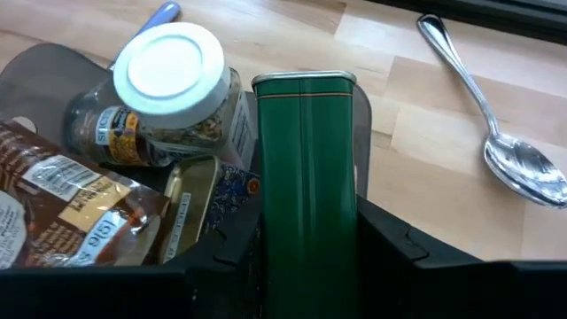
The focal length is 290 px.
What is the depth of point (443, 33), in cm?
24.6
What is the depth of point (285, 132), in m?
0.081
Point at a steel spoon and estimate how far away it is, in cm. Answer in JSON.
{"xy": [516, 162], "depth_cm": 19.4}
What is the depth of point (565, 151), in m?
0.206
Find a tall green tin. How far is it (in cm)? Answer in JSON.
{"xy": [304, 97], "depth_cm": 8.1}
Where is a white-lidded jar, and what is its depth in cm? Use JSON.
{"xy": [178, 87], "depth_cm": 11.0}
